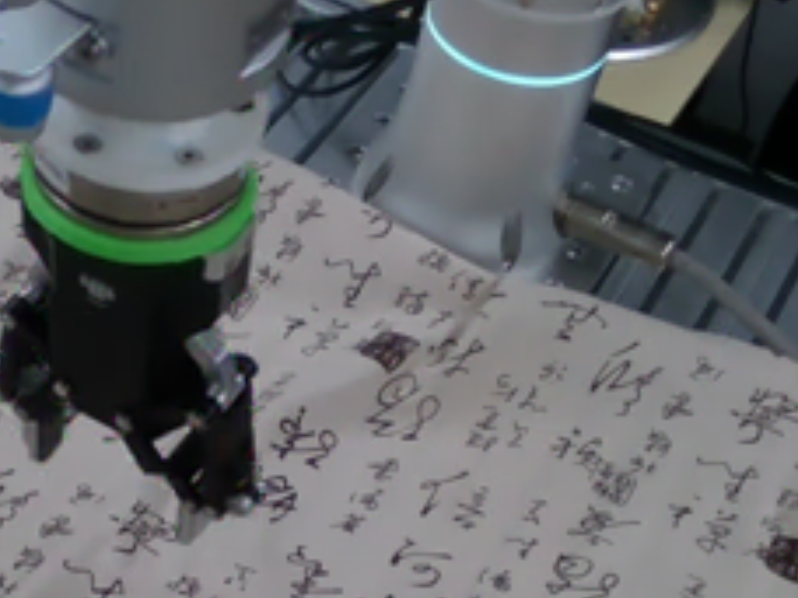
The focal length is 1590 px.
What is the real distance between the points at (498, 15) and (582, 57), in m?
0.066
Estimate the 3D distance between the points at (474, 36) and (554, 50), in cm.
5.1
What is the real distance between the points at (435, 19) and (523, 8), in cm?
7.6
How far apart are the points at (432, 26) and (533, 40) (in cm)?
7.8
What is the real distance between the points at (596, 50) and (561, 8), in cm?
5.5
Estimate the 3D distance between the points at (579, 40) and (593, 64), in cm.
3.5
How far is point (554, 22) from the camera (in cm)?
98.3
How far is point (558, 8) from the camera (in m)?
0.975
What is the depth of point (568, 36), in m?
0.994
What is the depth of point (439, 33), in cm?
103.4
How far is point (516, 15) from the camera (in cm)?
98.3
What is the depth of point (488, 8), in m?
0.989
